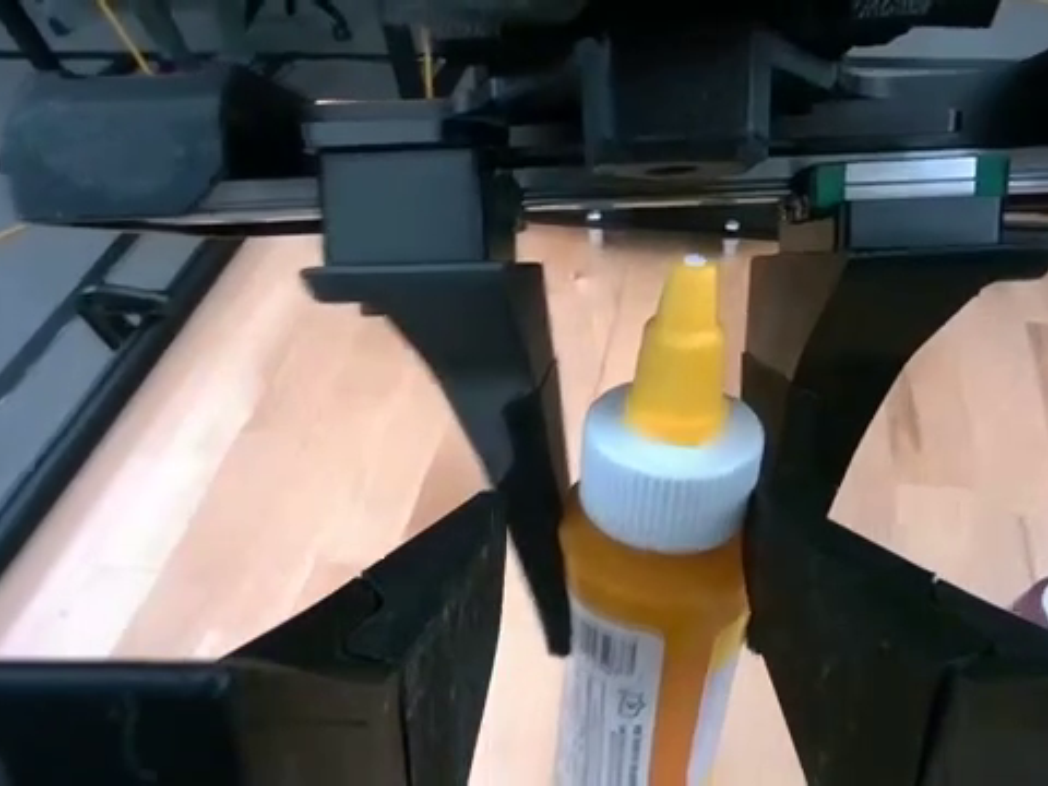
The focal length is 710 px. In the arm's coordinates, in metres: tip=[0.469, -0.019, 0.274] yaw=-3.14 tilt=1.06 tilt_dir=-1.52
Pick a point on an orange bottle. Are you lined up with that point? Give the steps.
Orange bottle: at (673, 435)
Going straight down, the gripper lands at: (631, 523)
Gap right in the image ≈ 0.007 m
Gap up in the image ≈ 0.005 m
Image right, in the arm's axes = (cos(yaw), sin(yaw)) = (cos(-3.14), sin(-3.14)) = (-1.000, -0.002)
Image up, in the arm's axes = (-sin(yaw), cos(yaw)) = (0.002, -1.000)
Move = gap right × image right + gap up × image up = 0.007 × (-1.000, -0.002) + 0.005 × (0.002, -1.000) = (-0.007, -0.005) m
Goal = tip + move = (0.469, -0.019) + (-0.007, -0.005) = (0.462, -0.024) m
Distance to move = √((-0.007)² + (-0.005)²) = 0.009 m
Lined up (within 0.02 m)? 0.009 < 0.02, so yes
